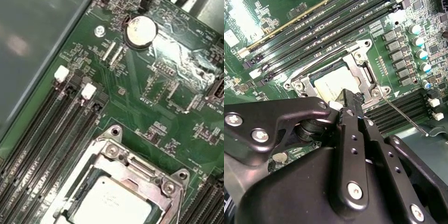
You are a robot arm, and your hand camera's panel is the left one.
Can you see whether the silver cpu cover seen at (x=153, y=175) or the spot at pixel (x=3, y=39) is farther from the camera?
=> The more distant is the silver cpu cover seen at (x=153, y=175).
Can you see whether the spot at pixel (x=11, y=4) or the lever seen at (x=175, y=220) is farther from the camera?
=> The more distant is the lever seen at (x=175, y=220).
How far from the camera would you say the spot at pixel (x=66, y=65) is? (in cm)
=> Estimated at 21 centimeters.
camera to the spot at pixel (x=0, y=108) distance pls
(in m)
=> It's about 0.17 meters away.
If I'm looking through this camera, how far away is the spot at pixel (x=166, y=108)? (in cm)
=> The depth is 21 centimeters.
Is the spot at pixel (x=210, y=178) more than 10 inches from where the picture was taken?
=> no
